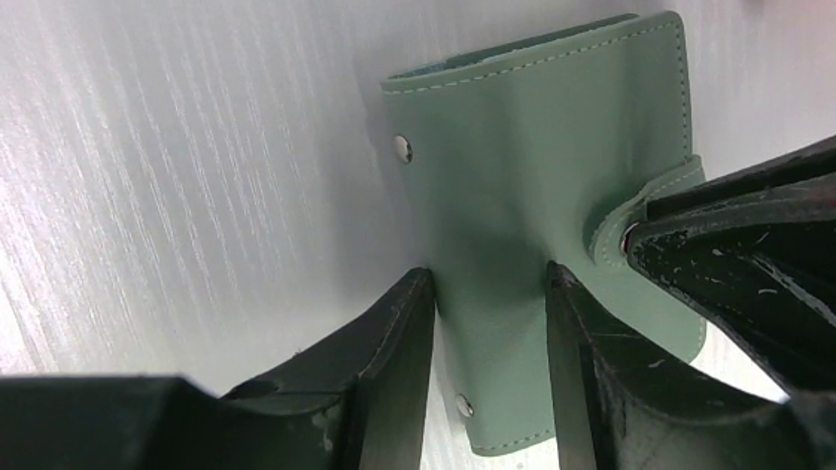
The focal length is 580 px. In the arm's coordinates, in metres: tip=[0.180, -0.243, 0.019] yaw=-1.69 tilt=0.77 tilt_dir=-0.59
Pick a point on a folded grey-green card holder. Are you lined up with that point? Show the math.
Folded grey-green card holder: pixel (544, 218)
Spot straight below the gripper: (488, 280)
Error right in the picture ≈ 0.012 m
Error up in the picture ≈ 0.018 m
Picture right, in the arm's axes = (cos(yaw), sin(yaw)) = (cos(-1.69), sin(-1.69)) = (-0.119, -0.993)
Picture up, in the arm's axes = (-sin(yaw), cos(yaw)) = (0.993, -0.119)
Move = error right × picture right + error up × picture up = 0.012 × (-0.119, -0.993) + 0.018 × (0.993, -0.119) = (0.016, -0.014) m
Target = tip + move = (0.180, -0.243) + (0.016, -0.014) = (0.196, -0.257) m
Length of the move = √(0.016² + (-0.014)²) = 0.021 m
Lined up (within 0.02 m)? 0.021 ≥ 0.02, so no
